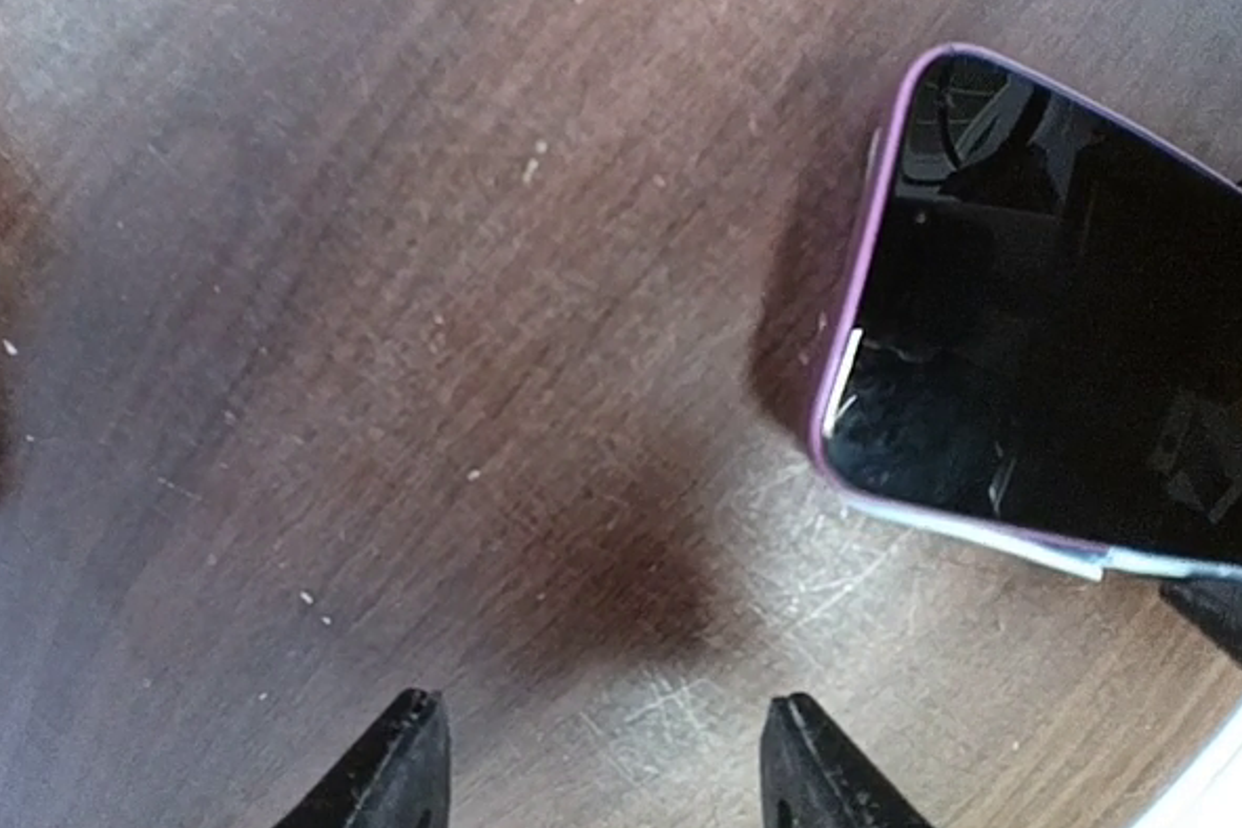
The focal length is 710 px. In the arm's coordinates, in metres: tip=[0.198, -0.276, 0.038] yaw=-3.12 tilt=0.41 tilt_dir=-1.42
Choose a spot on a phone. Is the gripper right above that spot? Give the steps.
Phone: at (1030, 362)
Going straight down, the gripper lands at: (614, 650)
Offset right in the image ~ 0.070 m
Offset up in the image ~ 0.053 m
Image right, in the arm's axes = (cos(yaw), sin(yaw)) = (cos(-3.12), sin(-3.12)) = (-1.000, -0.022)
Image up, in the arm's axes = (-sin(yaw), cos(yaw)) = (0.022, -1.000)
Move = offset right * image right + offset up * image up = 0.070 * (-1.000, -0.022) + 0.053 * (0.022, -1.000) = (-0.069, -0.055) m
Target = tip + move = (0.198, -0.276) + (-0.069, -0.055) = (0.129, -0.331) m
Distance to move = sqrt((-0.069)**2 + (-0.055)**2) = 0.088 m
Lined up (within 0.02 m)? 0.088 >= 0.02, so no
